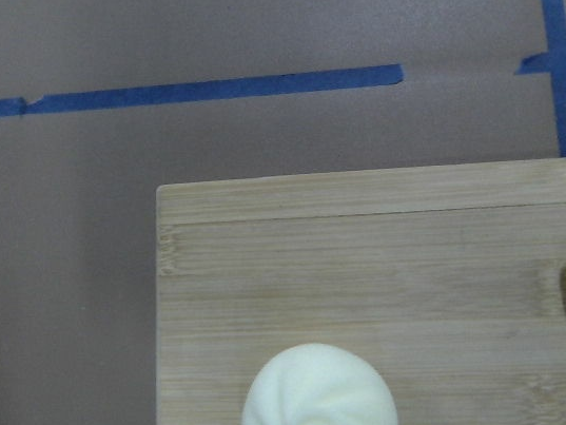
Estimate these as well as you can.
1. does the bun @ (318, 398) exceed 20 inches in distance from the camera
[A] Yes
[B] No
[B]
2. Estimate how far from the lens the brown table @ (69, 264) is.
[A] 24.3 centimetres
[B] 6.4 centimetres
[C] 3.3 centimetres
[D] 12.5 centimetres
[A]
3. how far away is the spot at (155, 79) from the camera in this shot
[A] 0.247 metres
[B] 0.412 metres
[A]
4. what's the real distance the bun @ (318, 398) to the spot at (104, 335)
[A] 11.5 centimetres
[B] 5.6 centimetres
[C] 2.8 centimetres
[A]
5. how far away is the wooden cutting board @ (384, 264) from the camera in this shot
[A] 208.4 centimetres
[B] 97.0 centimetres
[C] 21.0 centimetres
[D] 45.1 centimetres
[C]
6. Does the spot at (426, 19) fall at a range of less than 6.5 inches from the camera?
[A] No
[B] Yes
[A]
